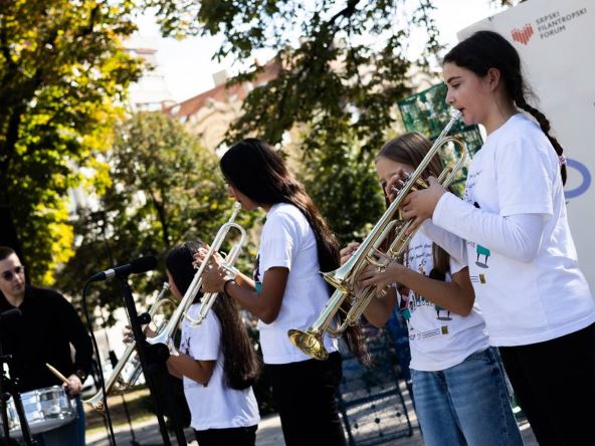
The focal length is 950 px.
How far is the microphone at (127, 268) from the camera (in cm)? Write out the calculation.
Edges: (88, 281), (157, 260)
Actual size parallel to the image plane ≈ 30.9 cm
Size in pixels = √((157 − 88)² + (281 − 260)²) = 72 px
Distance from the camera = focal length × actual size ÷ size in pixels = 950 × 30.9 ÷ 72 = 407.7 cm
